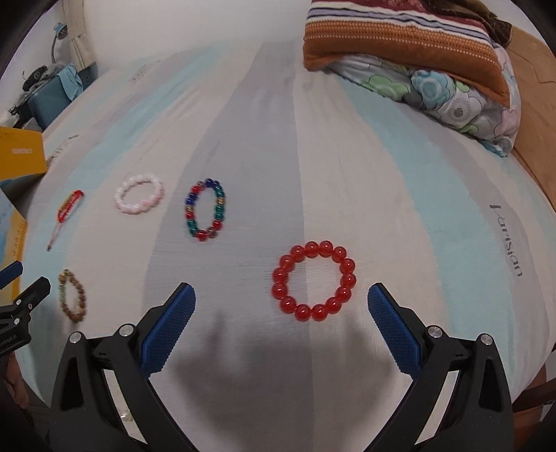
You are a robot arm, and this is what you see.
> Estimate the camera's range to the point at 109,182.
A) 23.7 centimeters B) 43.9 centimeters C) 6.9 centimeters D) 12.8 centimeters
A
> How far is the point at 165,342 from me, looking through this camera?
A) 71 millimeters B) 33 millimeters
A
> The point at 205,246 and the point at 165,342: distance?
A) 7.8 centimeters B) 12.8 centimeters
B
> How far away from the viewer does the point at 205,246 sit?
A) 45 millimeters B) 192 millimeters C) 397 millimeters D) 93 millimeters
B
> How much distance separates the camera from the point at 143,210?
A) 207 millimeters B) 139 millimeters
A
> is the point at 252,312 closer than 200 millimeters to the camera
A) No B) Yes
B
